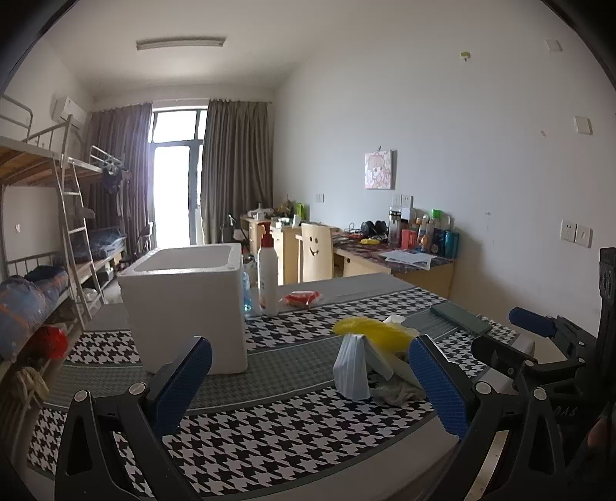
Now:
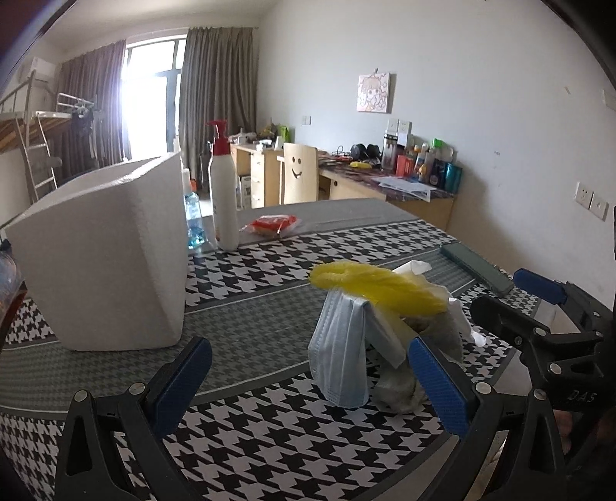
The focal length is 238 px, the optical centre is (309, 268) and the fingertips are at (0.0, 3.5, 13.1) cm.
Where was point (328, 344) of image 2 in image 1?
[344, 362]
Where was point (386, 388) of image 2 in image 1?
[381, 389]
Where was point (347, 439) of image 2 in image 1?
[358, 419]
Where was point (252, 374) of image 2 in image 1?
[297, 387]
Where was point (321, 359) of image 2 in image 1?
[341, 372]
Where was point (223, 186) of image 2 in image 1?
[269, 270]
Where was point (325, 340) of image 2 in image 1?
[343, 360]
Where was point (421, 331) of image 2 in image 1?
[404, 359]
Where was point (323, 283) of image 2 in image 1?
[340, 330]
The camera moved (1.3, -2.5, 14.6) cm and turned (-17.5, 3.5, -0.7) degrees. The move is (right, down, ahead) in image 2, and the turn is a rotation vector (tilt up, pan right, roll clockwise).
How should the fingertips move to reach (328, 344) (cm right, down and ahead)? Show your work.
In image 1: (344, 362)
Lens distortion: too large to triangulate
Depth ~ 16.1 cm
Right of the camera ~ 1.3 cm
Down from the camera ~ 5.3 cm
Offset = (right, down, depth) - fingertips = (1.3, 5.3, 16.1) - (0.0, 3.5, 13.1) = (1.3, 1.8, 3.0) cm
Is that point where the fingertips would close? no
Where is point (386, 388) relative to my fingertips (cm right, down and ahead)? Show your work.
In image 1: (381, 389)
Lens distortion: too large to triangulate
Depth ~ 16.2 cm
Right of the camera ~ 6.0 cm
Down from the camera ~ 9.4 cm
Offset = (right, down, depth) - fingertips = (6.0, 9.4, 16.2) - (0.0, 3.5, 13.1) = (6.0, 5.9, 3.1) cm
Is that point where the fingertips would close? no
